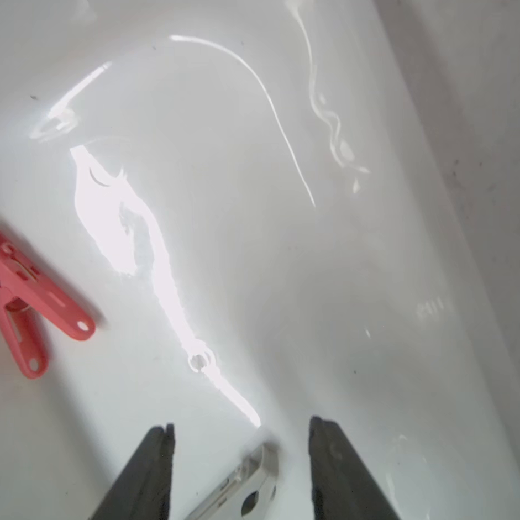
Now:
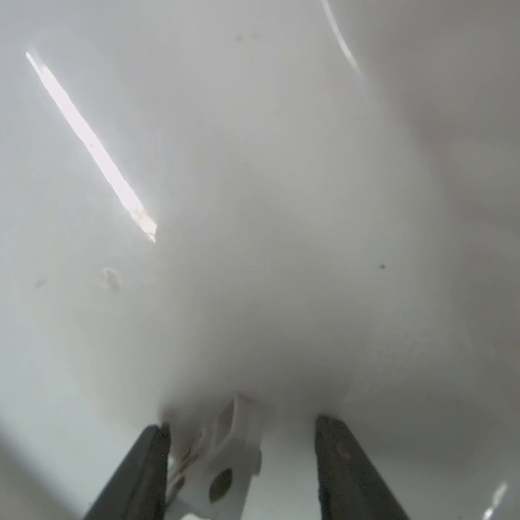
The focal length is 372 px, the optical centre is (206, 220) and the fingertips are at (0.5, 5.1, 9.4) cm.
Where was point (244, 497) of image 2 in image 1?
[264, 514]
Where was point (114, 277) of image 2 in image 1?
[202, 358]
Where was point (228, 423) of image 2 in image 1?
[257, 463]
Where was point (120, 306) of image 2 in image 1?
[200, 378]
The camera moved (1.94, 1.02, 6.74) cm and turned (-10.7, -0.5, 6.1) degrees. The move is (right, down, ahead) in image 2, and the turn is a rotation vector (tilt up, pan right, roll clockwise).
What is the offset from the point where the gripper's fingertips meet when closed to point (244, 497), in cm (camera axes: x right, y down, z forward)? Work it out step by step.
Same point in image 1: (264, 514)
Lens distortion: small, but non-square pixels can throw off triangulation
Depth ≈ 9.2 cm
Right of the camera ≈ 0.9 cm
Down from the camera ≈ 6.4 cm
From the fingertips = (right, down, depth) - fingertips = (0.9, 6.4, 9.2) - (0.5, 5.1, 9.4) = (0.4, 1.3, -0.2) cm
Between the fingers? maybe
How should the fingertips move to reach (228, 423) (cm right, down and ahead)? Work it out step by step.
Same point in image 1: (257, 463)
Lens distortion: small, but non-square pixels can throw off triangulation
Depth ≈ 9.5 cm
Right of the camera ≈ 0.5 cm
Down from the camera ≈ 4.9 cm
From the fingertips = (right, down, depth) - fingertips = (0.5, 4.9, 9.5) - (0.5, 5.1, 9.4) = (0.0, -0.2, 0.1) cm
Between the fingers? yes
